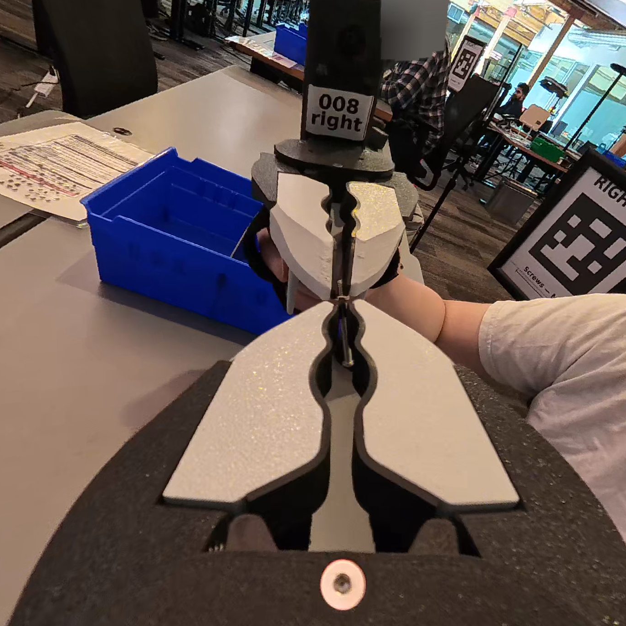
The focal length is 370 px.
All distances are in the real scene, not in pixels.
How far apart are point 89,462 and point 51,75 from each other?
2817 millimetres

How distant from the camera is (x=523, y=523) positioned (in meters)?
0.056

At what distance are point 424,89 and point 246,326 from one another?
6.668 ft

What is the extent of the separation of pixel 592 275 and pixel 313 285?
2.509 feet

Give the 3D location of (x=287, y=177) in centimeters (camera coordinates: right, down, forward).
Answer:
(-1.2, -7.1, 19.8)

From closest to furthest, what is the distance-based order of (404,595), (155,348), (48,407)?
(404,595)
(48,407)
(155,348)

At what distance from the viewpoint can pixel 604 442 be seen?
324mm

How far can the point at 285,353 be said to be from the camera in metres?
0.100

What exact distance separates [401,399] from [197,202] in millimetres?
562

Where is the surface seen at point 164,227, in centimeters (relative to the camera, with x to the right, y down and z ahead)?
(-21.5, -12.6, 57.4)

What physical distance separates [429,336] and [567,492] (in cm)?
41.9

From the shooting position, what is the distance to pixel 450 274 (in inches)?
100.40

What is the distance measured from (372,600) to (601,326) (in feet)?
1.354

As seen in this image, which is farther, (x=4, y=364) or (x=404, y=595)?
(x=4, y=364)

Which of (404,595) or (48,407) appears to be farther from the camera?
(48,407)

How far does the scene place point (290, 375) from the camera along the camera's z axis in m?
0.092

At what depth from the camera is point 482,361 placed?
0.433 metres

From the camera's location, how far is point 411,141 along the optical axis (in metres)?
2.109

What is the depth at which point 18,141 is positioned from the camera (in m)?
0.613

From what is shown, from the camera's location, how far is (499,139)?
14.392ft

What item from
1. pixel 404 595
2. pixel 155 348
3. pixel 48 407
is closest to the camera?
pixel 404 595

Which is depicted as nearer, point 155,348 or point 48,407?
point 48,407

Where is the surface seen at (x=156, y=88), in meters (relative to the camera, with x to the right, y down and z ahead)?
(-0.533, -0.778, 1.369)
